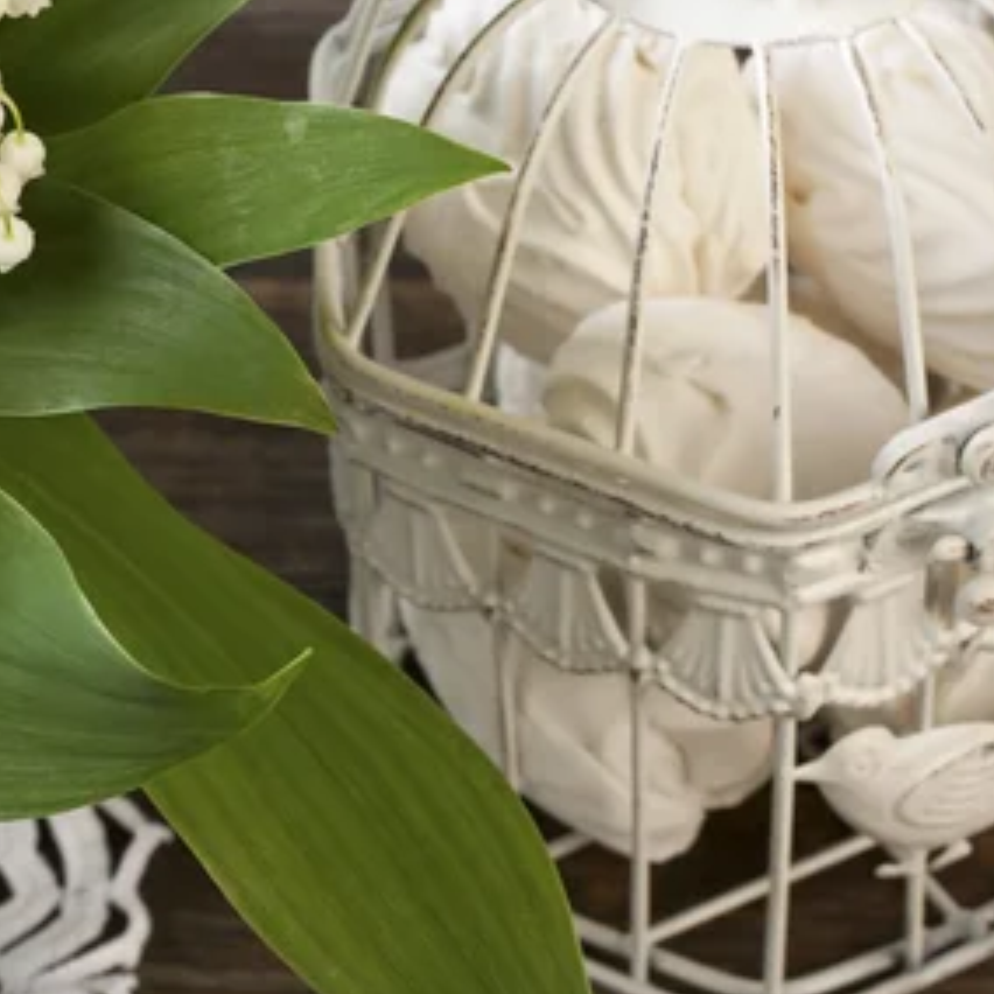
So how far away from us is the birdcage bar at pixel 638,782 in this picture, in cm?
68.1 centimeters
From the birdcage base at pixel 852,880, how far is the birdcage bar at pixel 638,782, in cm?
5.5 centimeters
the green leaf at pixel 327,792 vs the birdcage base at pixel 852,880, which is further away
the birdcage base
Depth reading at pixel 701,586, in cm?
64.2 centimeters
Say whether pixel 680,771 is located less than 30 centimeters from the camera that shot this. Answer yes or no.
no
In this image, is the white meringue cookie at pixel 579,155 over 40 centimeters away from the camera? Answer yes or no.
yes
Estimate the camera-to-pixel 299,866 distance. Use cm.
60.0 centimeters
